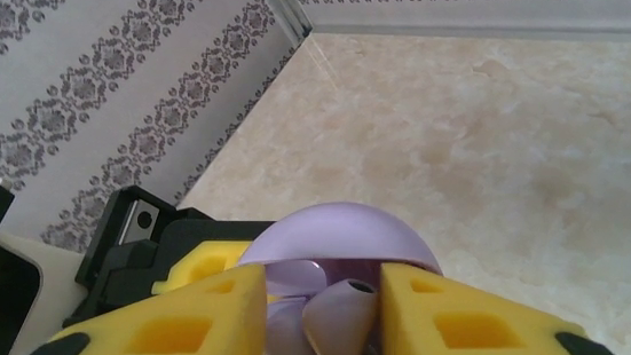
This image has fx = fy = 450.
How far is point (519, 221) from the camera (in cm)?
43.7
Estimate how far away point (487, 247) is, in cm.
43.4
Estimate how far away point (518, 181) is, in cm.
46.5
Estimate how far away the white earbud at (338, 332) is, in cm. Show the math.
Real size ≈ 1.3 cm
Endpoints: (306, 332), (369, 332)
Size in pixels = 369 − 306 = 63 px
Depth = focal length × real size ÷ size in pixels = 450 × 1.3 ÷ 63 = 9.3 cm
